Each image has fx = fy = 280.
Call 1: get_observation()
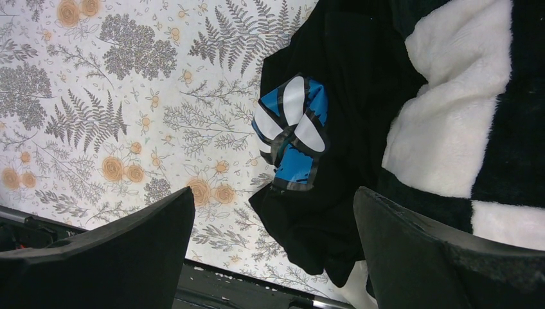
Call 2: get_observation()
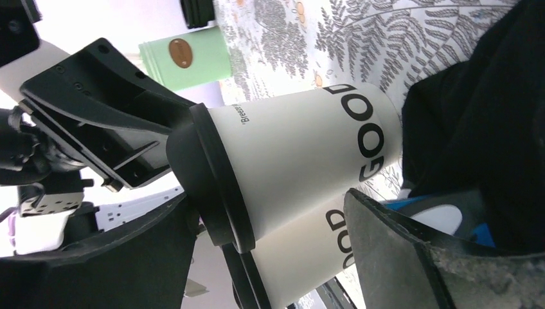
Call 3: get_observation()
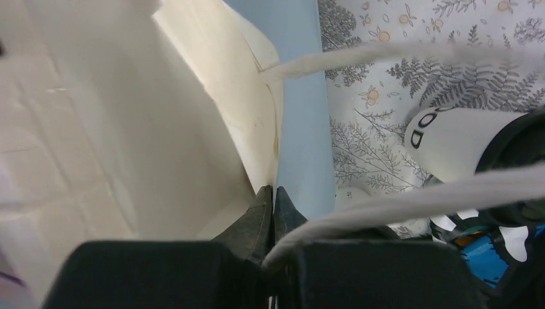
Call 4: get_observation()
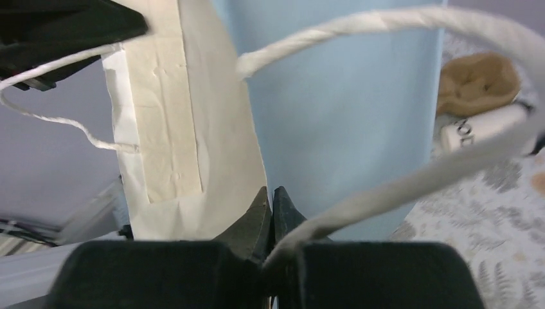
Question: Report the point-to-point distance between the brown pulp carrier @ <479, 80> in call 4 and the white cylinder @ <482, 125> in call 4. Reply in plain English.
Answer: Estimated: 0.119 metres.

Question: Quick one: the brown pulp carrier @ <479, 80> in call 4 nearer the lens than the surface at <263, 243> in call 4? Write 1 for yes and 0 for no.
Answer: 0

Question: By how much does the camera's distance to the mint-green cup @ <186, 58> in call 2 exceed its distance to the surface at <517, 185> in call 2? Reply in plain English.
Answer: Around 0.443 metres, I think.

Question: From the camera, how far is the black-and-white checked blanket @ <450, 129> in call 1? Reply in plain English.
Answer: Close to 0.183 metres.

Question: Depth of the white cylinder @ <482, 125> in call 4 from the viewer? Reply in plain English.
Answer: It's roughly 0.428 metres from the lens.

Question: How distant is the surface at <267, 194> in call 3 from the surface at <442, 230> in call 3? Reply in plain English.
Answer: I get 0.254 metres.

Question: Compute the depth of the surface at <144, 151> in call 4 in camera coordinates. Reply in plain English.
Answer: The camera is 0.193 metres from the surface at <144, 151> in call 4.

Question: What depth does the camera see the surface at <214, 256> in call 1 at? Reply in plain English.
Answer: I'd say 0.412 metres.

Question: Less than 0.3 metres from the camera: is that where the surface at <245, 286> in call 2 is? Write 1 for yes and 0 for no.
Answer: 1

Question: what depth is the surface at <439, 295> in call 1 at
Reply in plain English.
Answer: About 0.071 metres.

